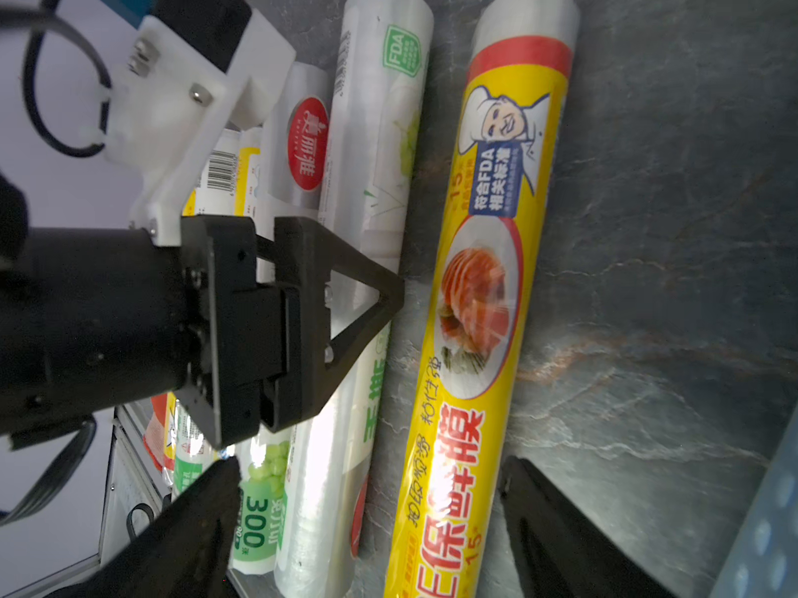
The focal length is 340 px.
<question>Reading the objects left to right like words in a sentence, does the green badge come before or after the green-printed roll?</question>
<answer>After</answer>
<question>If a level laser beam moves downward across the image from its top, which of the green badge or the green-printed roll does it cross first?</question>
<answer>The green badge</answer>
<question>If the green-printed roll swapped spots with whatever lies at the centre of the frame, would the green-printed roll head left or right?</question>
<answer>Right</answer>
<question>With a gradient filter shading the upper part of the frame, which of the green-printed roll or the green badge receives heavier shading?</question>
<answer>The green badge</answer>
